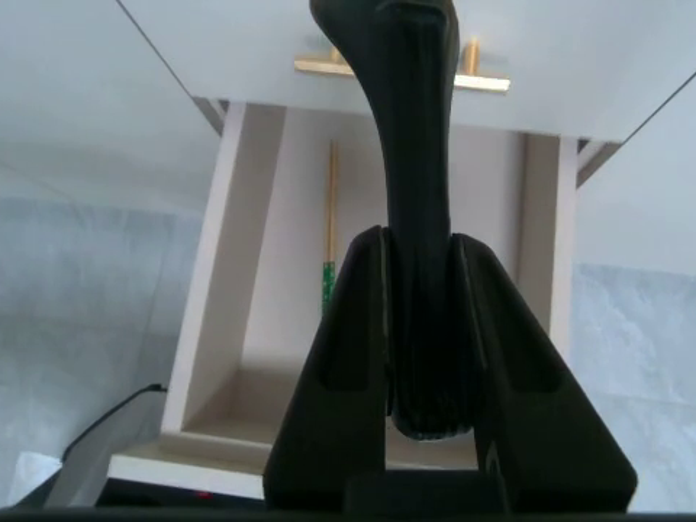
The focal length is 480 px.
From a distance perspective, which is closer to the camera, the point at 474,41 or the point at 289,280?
the point at 474,41

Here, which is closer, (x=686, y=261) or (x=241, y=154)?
(x=241, y=154)

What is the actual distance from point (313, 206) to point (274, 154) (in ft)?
0.269

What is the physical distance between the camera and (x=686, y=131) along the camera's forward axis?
396 mm

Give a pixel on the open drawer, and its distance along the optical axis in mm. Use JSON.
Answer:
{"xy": [255, 248], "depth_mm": 587}

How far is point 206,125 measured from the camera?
507 mm

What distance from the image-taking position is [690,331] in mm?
868

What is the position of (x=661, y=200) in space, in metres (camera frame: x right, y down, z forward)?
(0.391, -0.075, 0.557)

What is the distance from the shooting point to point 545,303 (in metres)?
0.440

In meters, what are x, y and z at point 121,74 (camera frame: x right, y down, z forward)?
(-0.196, -0.162, 0.426)

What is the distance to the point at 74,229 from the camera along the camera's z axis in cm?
107.6

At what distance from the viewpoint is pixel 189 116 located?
493 mm

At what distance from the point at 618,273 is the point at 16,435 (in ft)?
4.156

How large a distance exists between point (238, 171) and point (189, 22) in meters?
0.180

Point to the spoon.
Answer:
[409,100]

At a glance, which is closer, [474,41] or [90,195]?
[474,41]

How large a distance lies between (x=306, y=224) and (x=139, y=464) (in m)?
0.321

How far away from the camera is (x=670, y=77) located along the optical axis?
328 mm

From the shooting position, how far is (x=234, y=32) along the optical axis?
34.5 cm
